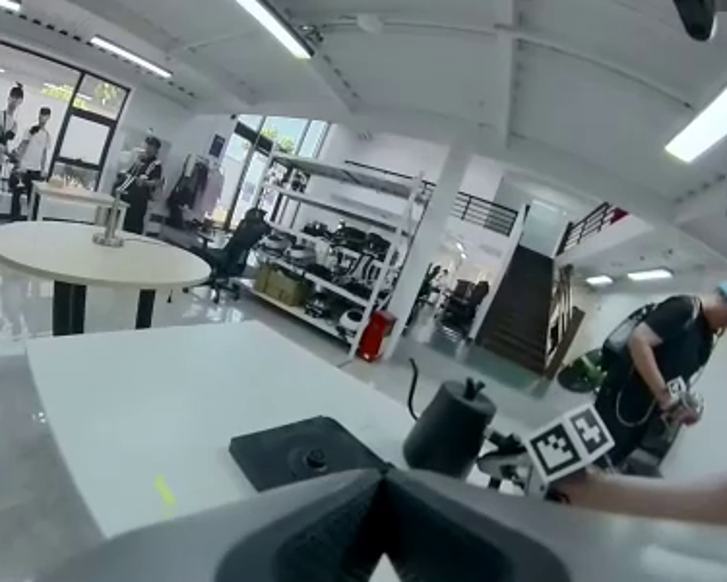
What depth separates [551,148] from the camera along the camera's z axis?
2624 mm

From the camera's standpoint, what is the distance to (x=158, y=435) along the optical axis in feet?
1.033

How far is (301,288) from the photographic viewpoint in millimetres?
3209

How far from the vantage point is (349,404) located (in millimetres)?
586

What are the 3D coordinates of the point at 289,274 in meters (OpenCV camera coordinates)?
(-0.832, -0.194, 3.265)

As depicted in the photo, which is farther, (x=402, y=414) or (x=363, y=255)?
(x=363, y=255)

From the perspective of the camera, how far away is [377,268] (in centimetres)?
298.9

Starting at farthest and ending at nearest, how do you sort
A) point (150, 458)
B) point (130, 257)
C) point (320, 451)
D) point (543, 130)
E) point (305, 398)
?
point (543, 130) > point (130, 257) > point (305, 398) > point (320, 451) > point (150, 458)

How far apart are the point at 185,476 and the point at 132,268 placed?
3.176 ft

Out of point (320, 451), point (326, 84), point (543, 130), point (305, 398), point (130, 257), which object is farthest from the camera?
point (326, 84)

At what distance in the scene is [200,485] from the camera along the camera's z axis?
272 millimetres

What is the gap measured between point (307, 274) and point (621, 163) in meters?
3.424

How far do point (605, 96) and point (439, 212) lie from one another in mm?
1908

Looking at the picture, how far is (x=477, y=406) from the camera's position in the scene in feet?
1.378

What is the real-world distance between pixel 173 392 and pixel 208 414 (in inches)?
2.97

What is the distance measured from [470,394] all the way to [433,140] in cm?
338.1

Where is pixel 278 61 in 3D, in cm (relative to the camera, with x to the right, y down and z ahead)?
(-99.4, -269.8, 294.1)

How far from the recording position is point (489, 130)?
9.459ft

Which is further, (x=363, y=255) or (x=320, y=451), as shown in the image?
(x=363, y=255)

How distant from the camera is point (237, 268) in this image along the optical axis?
3108mm

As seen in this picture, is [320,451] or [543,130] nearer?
[320,451]

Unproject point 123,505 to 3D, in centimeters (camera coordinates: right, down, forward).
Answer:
(-25.1, 21.1, 20.2)

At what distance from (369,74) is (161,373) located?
11.251ft
